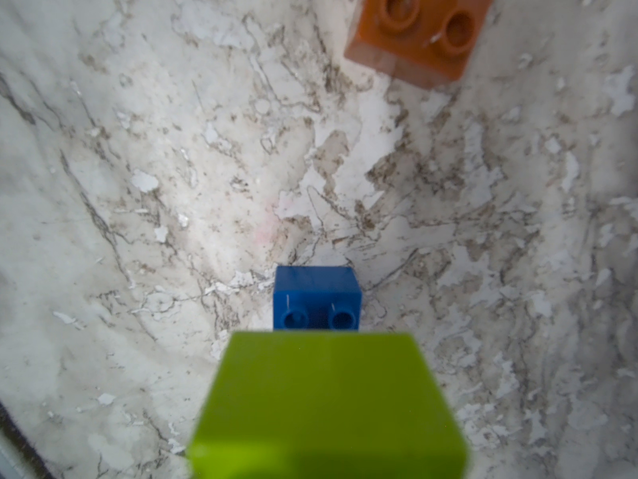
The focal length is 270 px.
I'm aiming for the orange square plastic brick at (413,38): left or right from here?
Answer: Right, I think.
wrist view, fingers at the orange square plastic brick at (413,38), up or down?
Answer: Move the hand up.
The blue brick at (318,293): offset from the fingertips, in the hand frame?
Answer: It needs 0.3 centimetres to the right, 3.0 centimetres up and 1.3 centimetres forward.
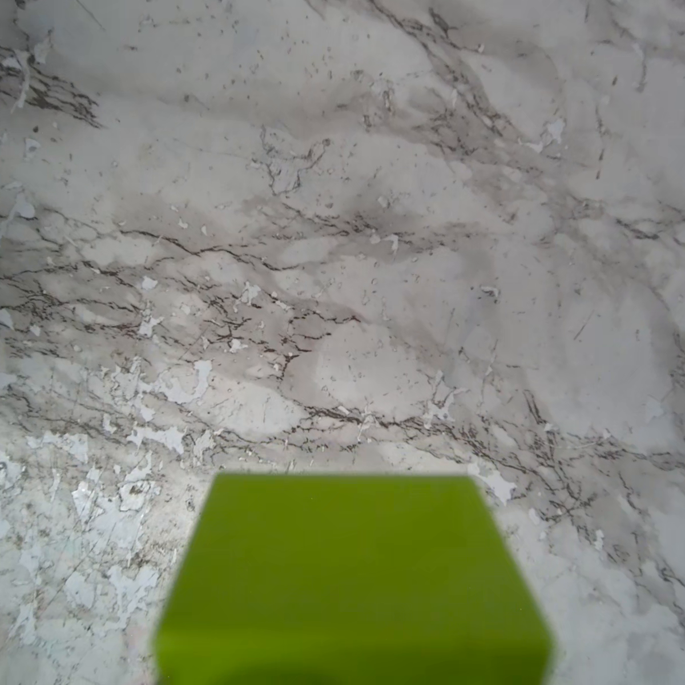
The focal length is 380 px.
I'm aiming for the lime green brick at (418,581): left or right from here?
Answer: Right, I think.
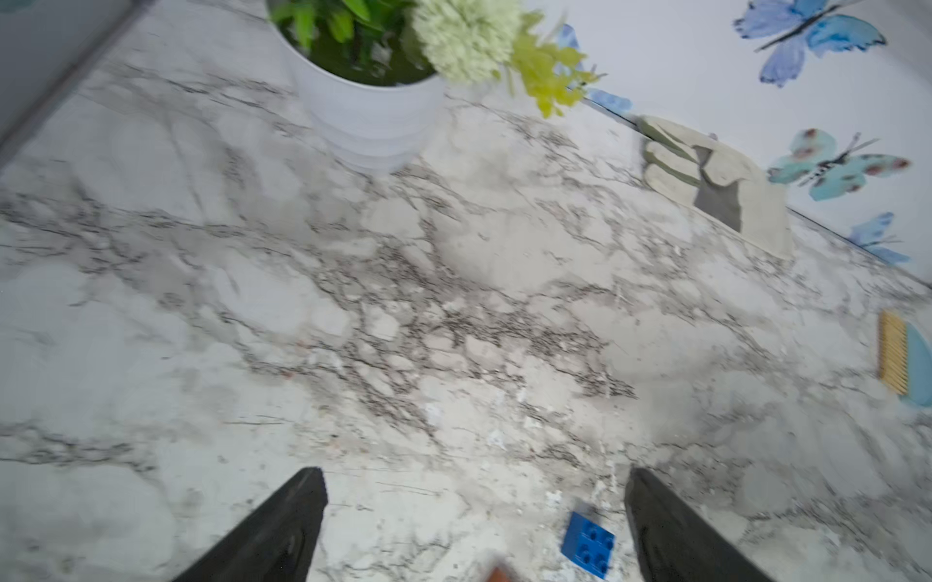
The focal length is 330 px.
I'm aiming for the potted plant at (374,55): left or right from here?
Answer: Left, I think.
